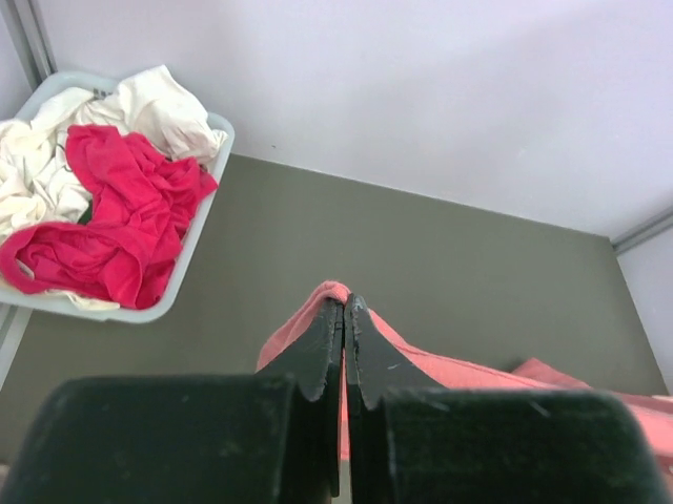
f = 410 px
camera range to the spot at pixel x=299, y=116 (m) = 0.67
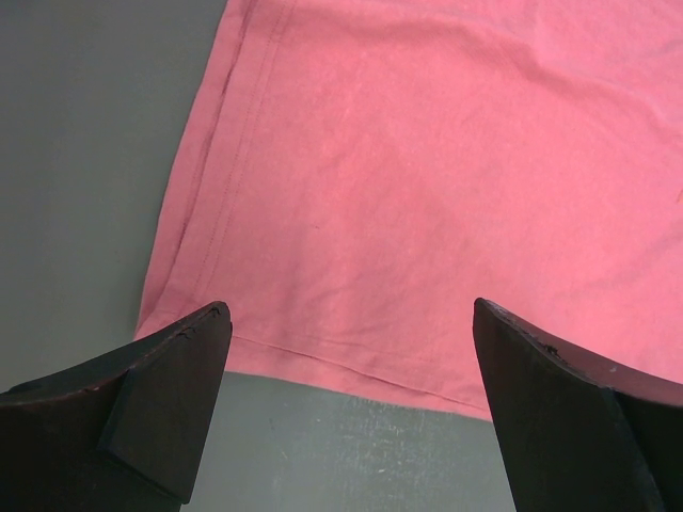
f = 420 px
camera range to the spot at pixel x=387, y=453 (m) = 0.25
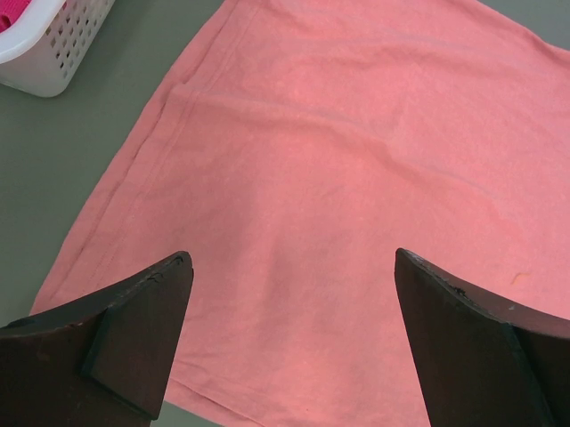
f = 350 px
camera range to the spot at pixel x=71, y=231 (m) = 0.26
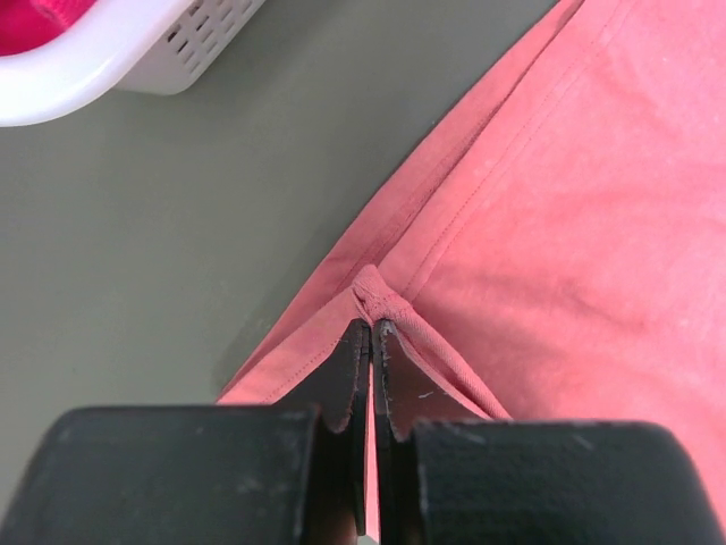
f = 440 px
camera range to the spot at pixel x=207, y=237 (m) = 0.20
